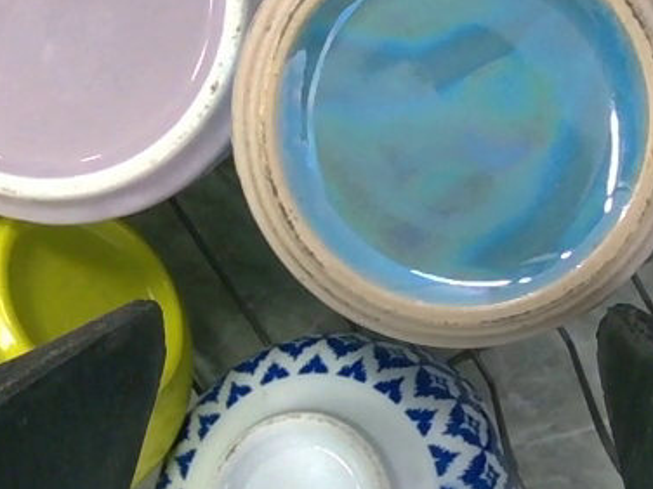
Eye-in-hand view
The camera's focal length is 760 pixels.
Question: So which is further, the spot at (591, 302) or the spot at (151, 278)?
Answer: the spot at (151, 278)

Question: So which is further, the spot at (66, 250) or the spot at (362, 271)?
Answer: the spot at (66, 250)

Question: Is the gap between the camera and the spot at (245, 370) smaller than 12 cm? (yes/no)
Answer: no

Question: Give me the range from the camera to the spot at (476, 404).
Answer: around 22.7 cm

